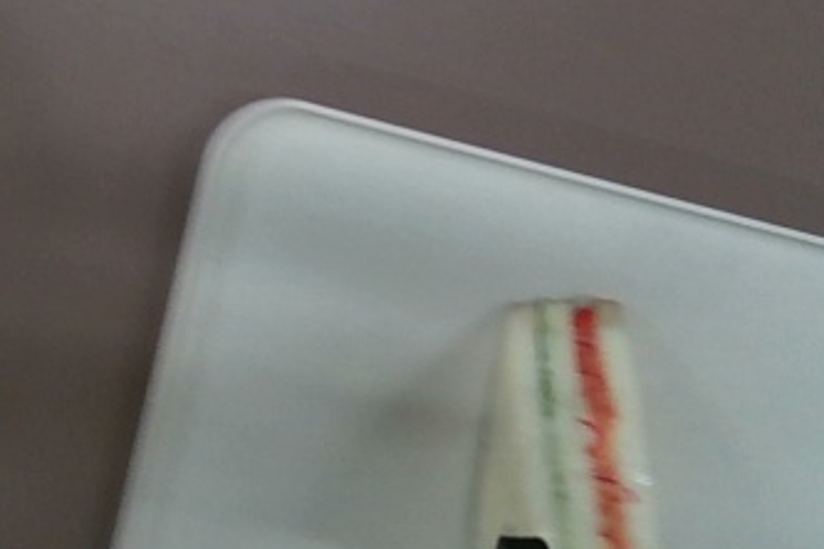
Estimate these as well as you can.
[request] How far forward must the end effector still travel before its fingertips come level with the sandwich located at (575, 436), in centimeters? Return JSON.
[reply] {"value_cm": 20.7}
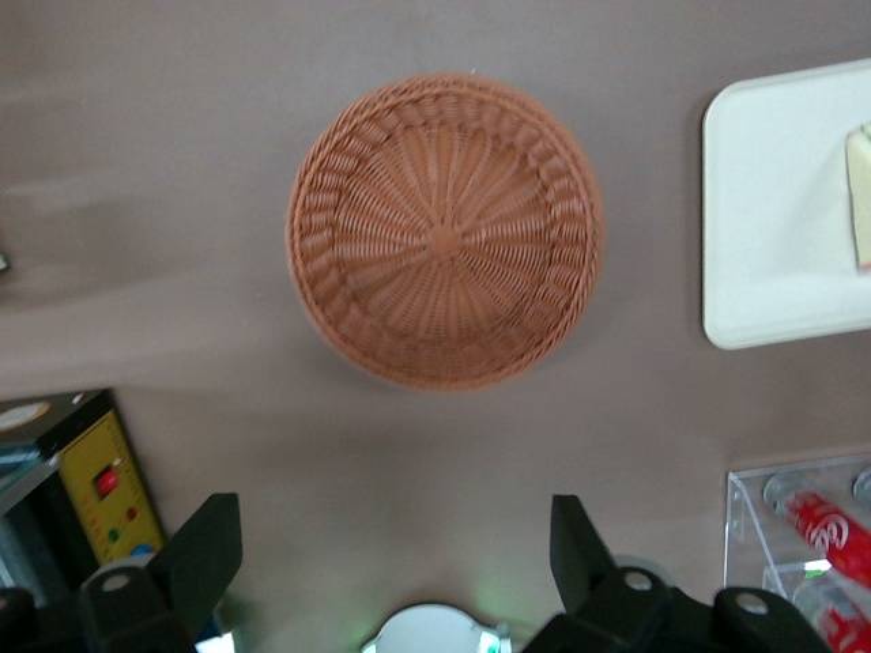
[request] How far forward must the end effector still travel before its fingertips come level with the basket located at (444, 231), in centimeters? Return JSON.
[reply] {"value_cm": 38.3}
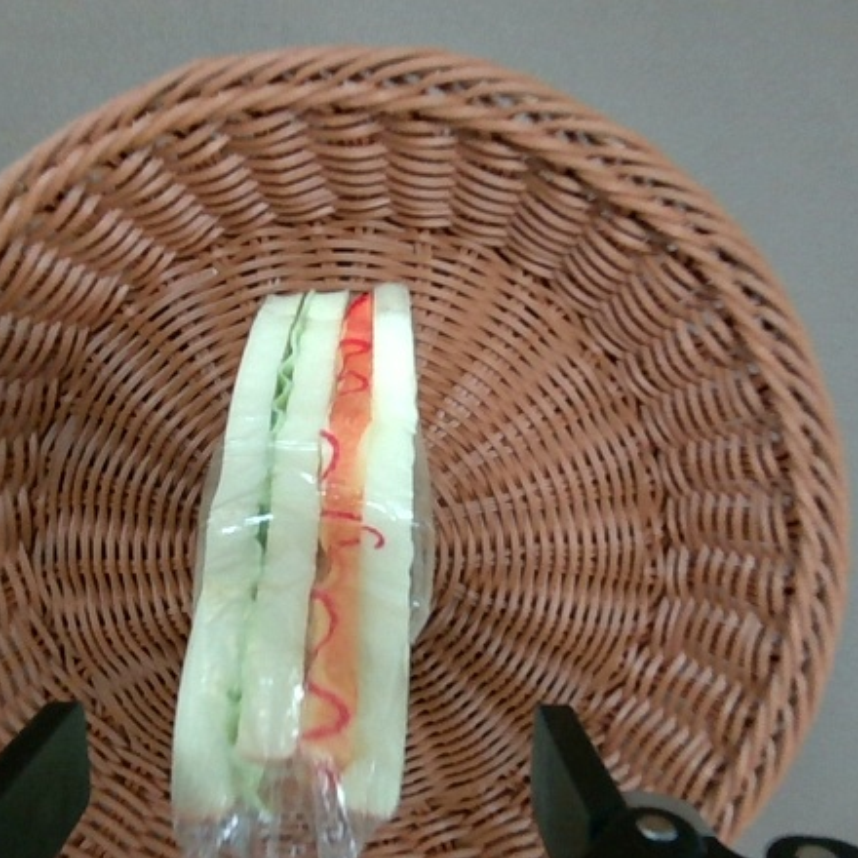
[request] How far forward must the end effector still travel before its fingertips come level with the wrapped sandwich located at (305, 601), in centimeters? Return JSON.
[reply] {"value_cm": 0.8}
